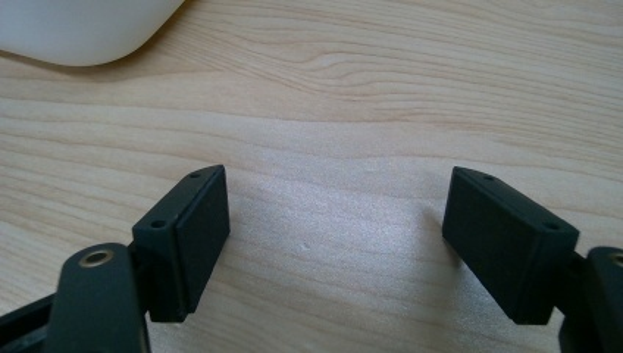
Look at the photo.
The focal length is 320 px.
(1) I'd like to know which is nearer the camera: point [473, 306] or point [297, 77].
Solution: point [473, 306]
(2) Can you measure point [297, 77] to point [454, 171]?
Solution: approx. 7.8 cm
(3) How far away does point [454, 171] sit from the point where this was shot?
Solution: approx. 8.7 cm
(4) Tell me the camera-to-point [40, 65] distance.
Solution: approx. 13.7 cm
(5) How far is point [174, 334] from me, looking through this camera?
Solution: approx. 8.9 cm
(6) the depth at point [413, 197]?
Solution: approx. 11.0 cm
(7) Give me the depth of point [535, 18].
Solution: approx. 15.6 cm
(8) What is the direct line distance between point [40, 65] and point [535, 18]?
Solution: approx. 23.0 cm
